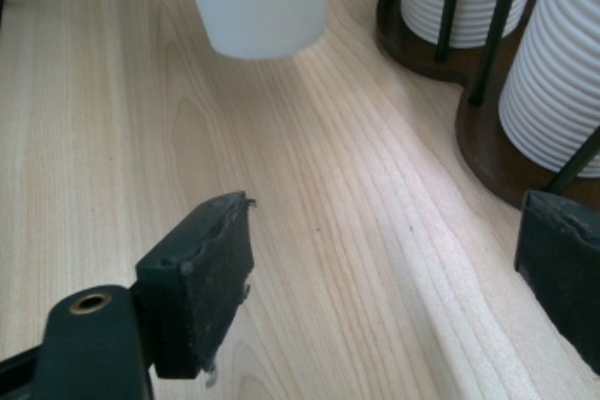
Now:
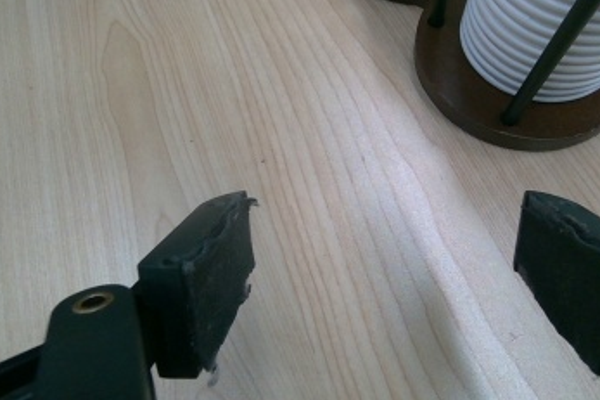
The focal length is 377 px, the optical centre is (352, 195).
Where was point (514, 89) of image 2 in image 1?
[554, 166]
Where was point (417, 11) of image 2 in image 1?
[457, 89]
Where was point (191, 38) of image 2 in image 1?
[251, 114]
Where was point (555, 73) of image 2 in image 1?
[594, 154]
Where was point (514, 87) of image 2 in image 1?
[554, 164]
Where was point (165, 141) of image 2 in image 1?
hidden
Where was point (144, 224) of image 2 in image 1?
hidden
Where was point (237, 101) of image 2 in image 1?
[293, 172]
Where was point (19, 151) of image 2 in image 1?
[100, 217]
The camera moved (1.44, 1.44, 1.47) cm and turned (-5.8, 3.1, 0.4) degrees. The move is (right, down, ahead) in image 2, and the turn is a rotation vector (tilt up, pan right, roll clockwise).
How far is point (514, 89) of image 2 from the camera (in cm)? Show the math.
Same point in image 1: (554, 166)
Lens distortion: small
Without the rotation = (554, 166) rotated by (5.8, -3.1, -0.4) degrees = (531, 127)
Parallax in y = 127 - 89 = 38 px
Pixels from centre = 127 - 195 = -68 px
Depth = (focal length * move down - pixels from centre * move ahead) / parallax = (377 * 1.44 - (-68) * 1.47) / 38 = (542.88 - (-99.96)) / 38 = 642.84 / 38 = 16.9 cm
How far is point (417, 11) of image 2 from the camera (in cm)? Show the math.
Same point in image 1: (457, 89)
Lens distortion: small
Without the rotation = (457, 89) rotated by (5.8, -3.1, -0.4) degrees = (438, 48)
Parallax in y = 48 - 11 = 37 px
Pixels from centre = 48 - 195 = -147 px
Depth = (focal length * move down - pixels from centre * move ahead) / parallax = (377 * 1.44 - (-147) * 1.47) / 37 = (542.88 - (-216.09)) / 37 = 758.97 / 37 = 20.5 cm
